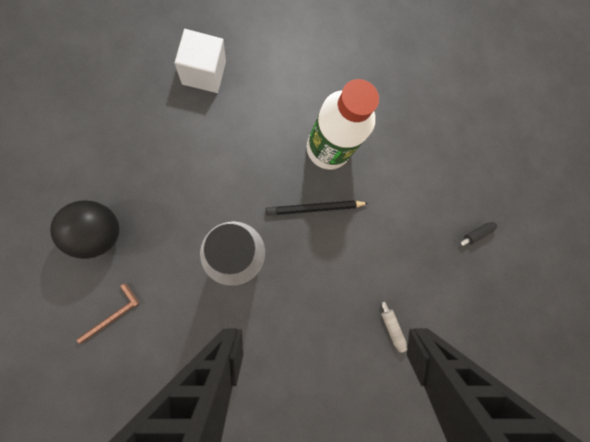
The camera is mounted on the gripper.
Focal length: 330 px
**Question:** What is the depth value of the spot at pixel (8, 241), in inches? A rough figure will do.
**Answer:** 12 inches.

**Question:** What is the depth value of the block at (201, 61), in inches? A rough figure will do.
**Answer:** 12 inches.

**Question:** What is the depth value of the pencil at (312, 207), in inches? A rough figure will do.
**Answer:** 13 inches.

**Question:** What is the depth value of the plug at (394, 328), in inches? A rough figure will do.
**Answer:** 13 inches.

**Question:** What is the depth value of the hex key at (113, 316), in inches? A rough figure will do.
**Answer:** 12 inches.

**Question:** What is the depth value of the bottle at (232, 253), in inches? A rough figure will do.
**Answer:** 8 inches.

**Question:** Estimate how far from the lens the spot at pixel (331, 211) is. (in inches) A rough figure will do.
**Answer:** 14 inches.

**Question:** Determine whether the ball at (85, 229) or the spot at pixel (389, 94) is closer to the camera.
**Answer:** The ball at (85, 229).

